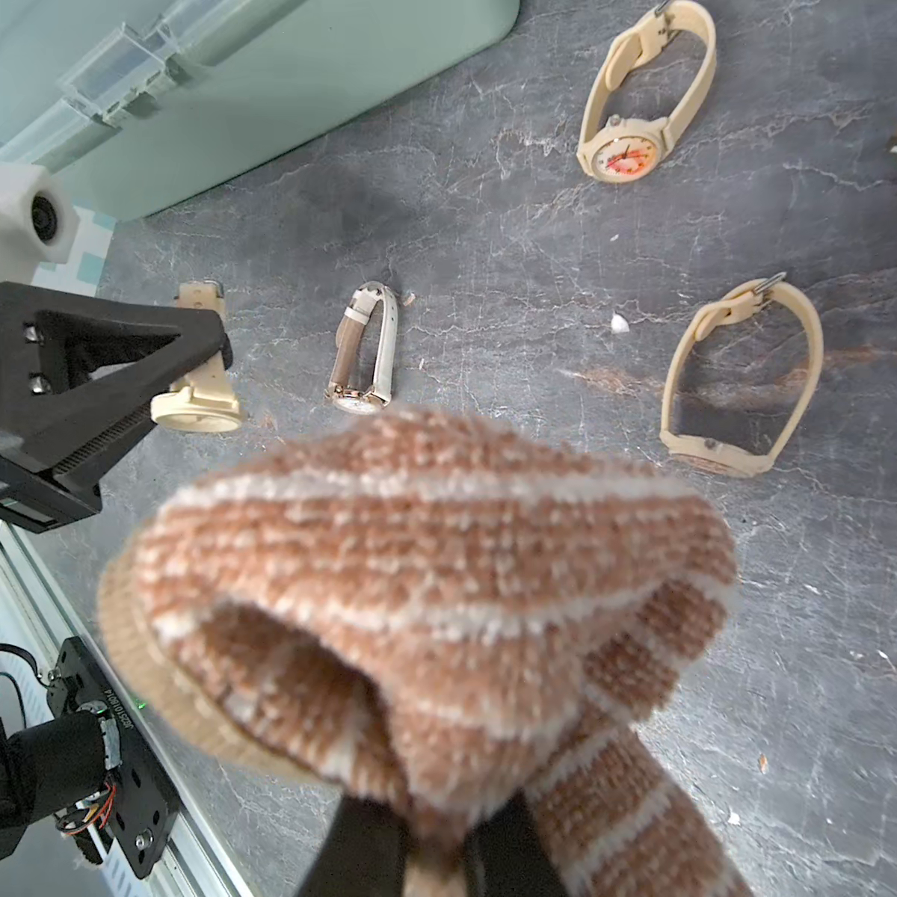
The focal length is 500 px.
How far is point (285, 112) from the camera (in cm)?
39.0
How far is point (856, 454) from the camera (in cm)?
21.8
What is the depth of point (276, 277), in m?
0.435
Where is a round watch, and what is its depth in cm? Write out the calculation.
Position in the image: (623, 151)
Endpoints: (600, 69), (696, 113)
Apparent size = sqrt((696 - 600)^2 + (113 - 69)^2) = 106 px
Physical size: about 6.1 cm
Depth = focal length * physical size / apparent size = 500 * 6.1 / 106 = 28.8 cm
